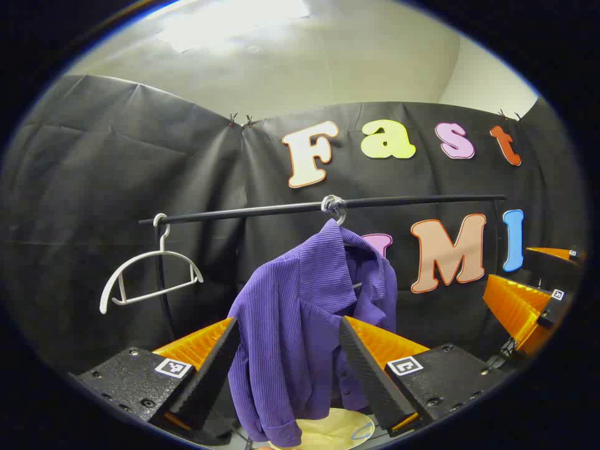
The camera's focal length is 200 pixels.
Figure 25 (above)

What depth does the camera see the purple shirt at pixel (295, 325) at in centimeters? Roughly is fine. I'd say 23 cm.
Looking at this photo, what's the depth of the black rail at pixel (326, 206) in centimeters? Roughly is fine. The depth is 34 cm.
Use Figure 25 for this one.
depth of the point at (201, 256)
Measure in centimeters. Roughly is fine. It's 64 cm away.
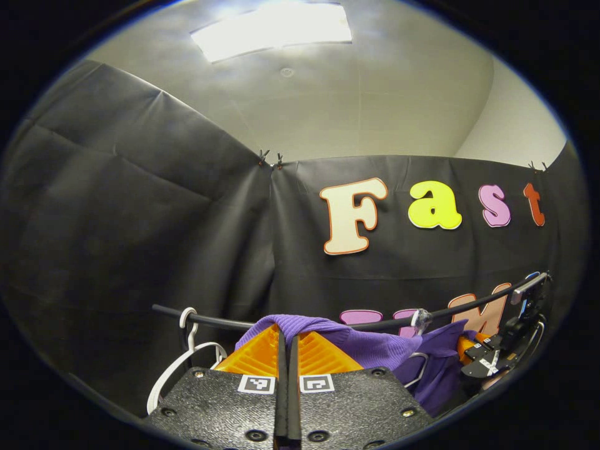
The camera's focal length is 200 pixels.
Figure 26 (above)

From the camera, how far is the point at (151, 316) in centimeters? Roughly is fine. It's roughly 33 cm from the lens.
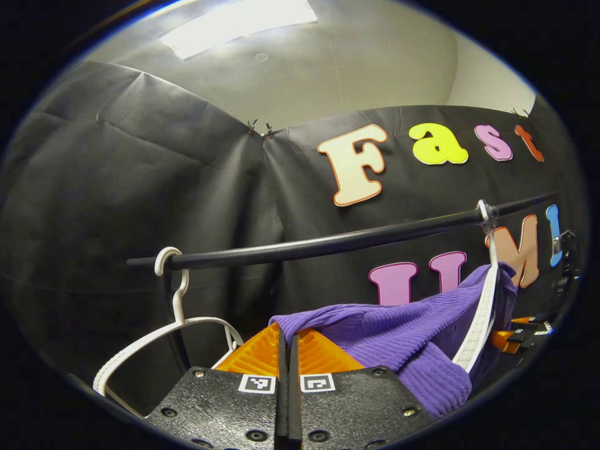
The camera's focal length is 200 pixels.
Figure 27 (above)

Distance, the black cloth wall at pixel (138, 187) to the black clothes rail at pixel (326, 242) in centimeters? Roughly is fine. Close to 39 cm.
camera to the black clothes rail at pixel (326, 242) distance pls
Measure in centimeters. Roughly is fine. About 16 cm from the camera.
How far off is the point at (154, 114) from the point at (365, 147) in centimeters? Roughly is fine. 67 cm or so.
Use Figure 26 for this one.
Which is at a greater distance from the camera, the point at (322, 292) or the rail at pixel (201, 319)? The point at (322, 292) is farther.
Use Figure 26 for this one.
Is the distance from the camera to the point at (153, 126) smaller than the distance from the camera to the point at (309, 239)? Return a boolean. true
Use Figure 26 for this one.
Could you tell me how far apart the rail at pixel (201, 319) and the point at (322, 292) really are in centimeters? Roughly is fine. The distance is about 49 cm.
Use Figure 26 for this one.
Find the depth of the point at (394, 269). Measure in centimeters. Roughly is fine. I'd say 61 cm.
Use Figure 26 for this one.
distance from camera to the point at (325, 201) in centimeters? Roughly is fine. It's about 78 cm away.
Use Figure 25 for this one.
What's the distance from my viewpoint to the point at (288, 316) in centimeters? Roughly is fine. It's about 23 cm away.
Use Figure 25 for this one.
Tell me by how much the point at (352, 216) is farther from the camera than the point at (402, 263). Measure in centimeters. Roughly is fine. It's 9 cm farther away.
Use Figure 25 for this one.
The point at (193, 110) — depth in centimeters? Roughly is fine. Roughly 64 cm from the viewpoint.
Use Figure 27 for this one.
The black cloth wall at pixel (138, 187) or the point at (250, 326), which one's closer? The closer one is the black cloth wall at pixel (138, 187).
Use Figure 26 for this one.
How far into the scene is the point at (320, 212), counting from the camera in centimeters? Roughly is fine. Roughly 78 cm from the viewpoint.
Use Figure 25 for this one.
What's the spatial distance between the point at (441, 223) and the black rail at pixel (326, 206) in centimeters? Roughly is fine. 50 cm
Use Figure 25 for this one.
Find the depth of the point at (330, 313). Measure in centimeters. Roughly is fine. Depth: 25 cm.
